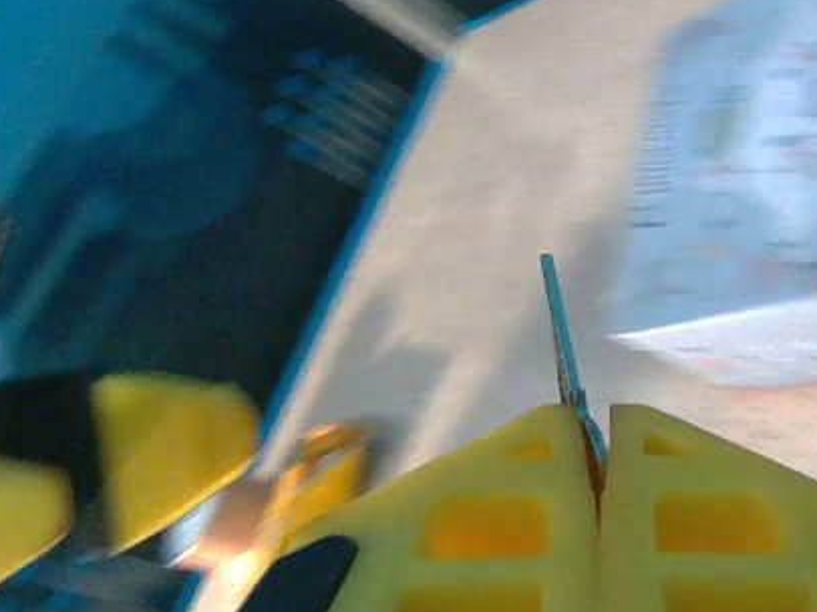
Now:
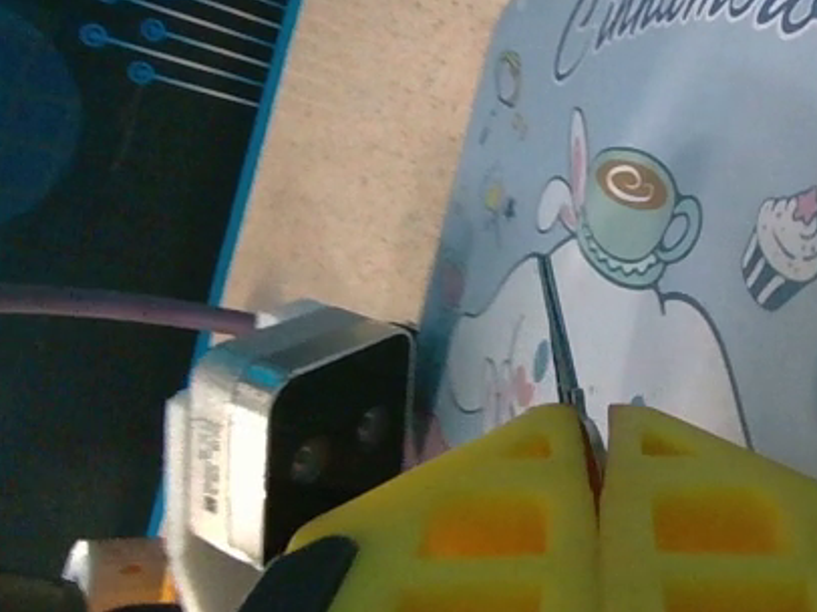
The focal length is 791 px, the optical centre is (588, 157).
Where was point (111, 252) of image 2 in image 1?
[245, 275]
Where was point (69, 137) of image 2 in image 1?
[238, 184]
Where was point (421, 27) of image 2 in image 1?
[528, 111]
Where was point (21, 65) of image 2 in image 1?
[220, 127]
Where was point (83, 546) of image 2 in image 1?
hidden
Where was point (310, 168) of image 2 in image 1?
[425, 211]
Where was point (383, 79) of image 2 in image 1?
[495, 145]
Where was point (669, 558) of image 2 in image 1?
on the gripper
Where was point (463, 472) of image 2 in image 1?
on the gripper
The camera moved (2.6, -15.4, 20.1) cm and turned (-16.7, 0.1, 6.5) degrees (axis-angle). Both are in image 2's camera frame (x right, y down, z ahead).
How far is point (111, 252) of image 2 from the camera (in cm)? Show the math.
Same point in image 1: (245, 275)
Lens distortion: small
Without the rotation = (245, 275) rotated by (16.7, -0.1, -6.5) degrees = (248, 81)
Shift in y = 81 - 252 = -171 px
Pixels from centre = 81 - 157 = -76 px
Depth = (focal length * move down - pixels from centre * move ahead) / shift = (791 * (-15.4) - (-76) * 20.1) / (-171) = (-12181.4 - (-1527.6)) / (-171) = -10653.8 / (-171) = 62.3 cm
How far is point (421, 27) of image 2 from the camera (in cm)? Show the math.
Same point in image 1: (528, 111)
Lens distortion: small
Without the rotation = (528, 111) rotated by (16.7, -0.1, -6.5) degrees = (504, -123)
Shift in y = -123 - 27 = -150 px
Pixels from centre = -123 - 157 = -280 px
Depth = (focal length * move down - pixels from centre * move ahead) / shift = (791 * (-15.4) - (-280) * 20.1) / (-150) = (-12181.4 - (-5628)) / (-150) = -6553.4 / (-150) = 43.7 cm
